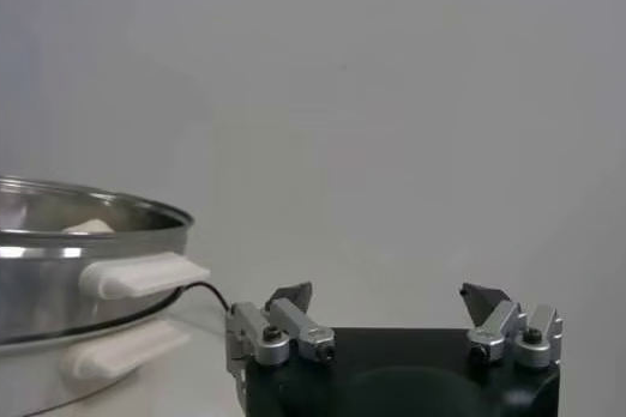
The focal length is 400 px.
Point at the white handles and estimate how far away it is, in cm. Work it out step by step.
Position in the image: (138, 276)
Opposite edges: (79, 284), (203, 268)
Apparent span = √((203 - 79)² + (284 - 268)²) = 125 px
Real span ≈ 9.0 cm
Distance from the camera = focal length · real span / apparent span = 400 · 9.0 / 125 = 28.8 cm
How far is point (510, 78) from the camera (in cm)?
52.6
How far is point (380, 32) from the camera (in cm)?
58.6
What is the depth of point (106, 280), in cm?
26.8
